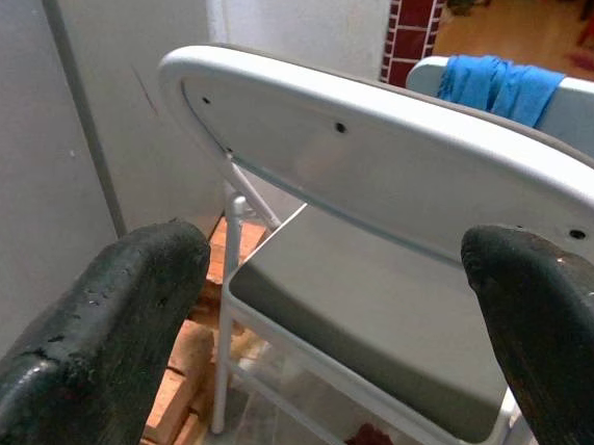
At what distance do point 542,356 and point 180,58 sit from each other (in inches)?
11.70

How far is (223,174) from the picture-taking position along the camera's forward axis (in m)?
0.50

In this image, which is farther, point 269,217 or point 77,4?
point 269,217

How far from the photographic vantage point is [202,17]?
70.7 centimetres

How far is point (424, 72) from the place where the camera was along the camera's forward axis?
599 millimetres

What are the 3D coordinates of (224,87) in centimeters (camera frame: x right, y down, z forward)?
(-5.3, -9.7, 29.8)

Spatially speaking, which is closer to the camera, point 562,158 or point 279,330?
point 562,158

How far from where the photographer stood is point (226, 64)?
0.28 m

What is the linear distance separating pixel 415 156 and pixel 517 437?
1.229ft

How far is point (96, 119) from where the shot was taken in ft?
1.64

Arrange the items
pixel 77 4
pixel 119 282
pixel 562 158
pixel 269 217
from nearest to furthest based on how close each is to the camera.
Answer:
pixel 119 282
pixel 562 158
pixel 77 4
pixel 269 217

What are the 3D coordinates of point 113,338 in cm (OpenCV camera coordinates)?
(-2.7, 1.7, 6.3)

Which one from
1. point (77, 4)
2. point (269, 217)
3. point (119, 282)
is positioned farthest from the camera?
point (269, 217)

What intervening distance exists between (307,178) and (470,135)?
18.0 cm

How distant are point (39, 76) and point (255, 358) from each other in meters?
0.72

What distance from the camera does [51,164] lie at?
0.45 m

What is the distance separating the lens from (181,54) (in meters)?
0.30

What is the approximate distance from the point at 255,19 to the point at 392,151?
0.60 metres

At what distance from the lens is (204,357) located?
770 mm

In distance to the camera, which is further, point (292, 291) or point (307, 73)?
point (292, 291)

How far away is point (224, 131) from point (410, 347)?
1.097ft

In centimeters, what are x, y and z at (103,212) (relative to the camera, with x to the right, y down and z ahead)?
(-25.3, -1.3, 54.2)

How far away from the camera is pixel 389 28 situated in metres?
0.65
